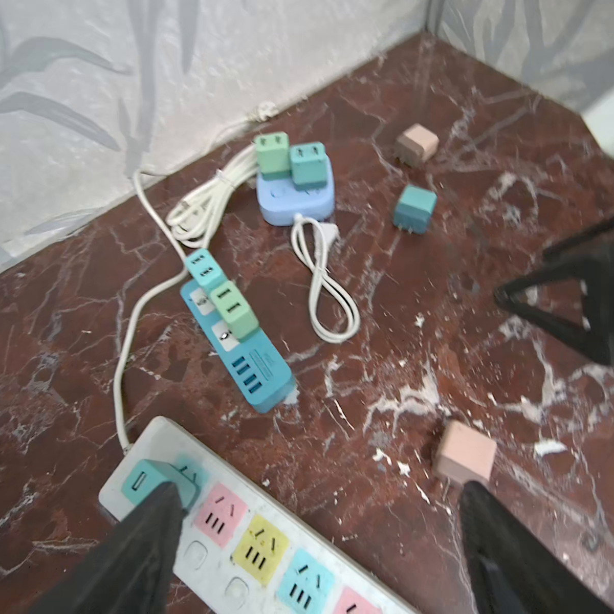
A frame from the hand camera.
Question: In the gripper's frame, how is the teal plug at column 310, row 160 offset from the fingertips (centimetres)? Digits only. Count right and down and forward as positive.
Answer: [-0.7, -4.9, 36.7]

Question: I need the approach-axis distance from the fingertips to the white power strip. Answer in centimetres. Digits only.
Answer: 8.6

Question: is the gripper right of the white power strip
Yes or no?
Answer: yes

